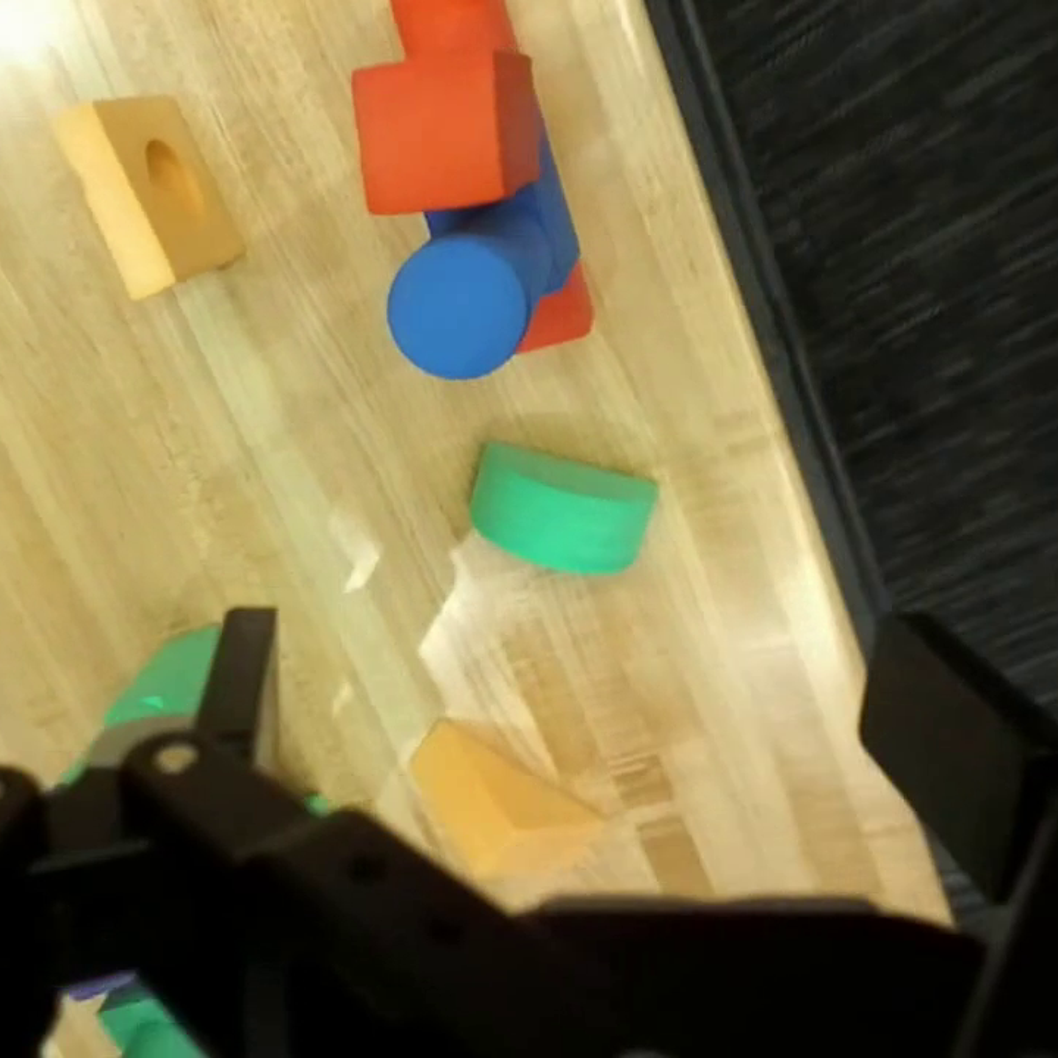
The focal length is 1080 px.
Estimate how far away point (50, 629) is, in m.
0.61
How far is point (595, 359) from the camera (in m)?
0.47
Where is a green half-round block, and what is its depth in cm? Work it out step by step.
Pixel: (560, 512)
Endpoints: (473, 492), (642, 536)
Span in the image = sqrt((642 - 473)^2 + (536 - 492)^2) = 175 px
Real span: about 7.8 cm
Depth = focal length * real span / span in the image = 1080 * 7.8 / 175 = 48.1 cm
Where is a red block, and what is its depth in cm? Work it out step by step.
Pixel: (560, 328)
Endpoints: (526, 352), (588, 293)
Span in the image = sqrt((588 - 526)^2 + (352 - 293)^2) = 86 px
Real span: about 3.4 cm
Depth = focal length * real span / span in the image = 1080 * 3.4 / 86 = 42.7 cm
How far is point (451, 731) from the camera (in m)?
0.56
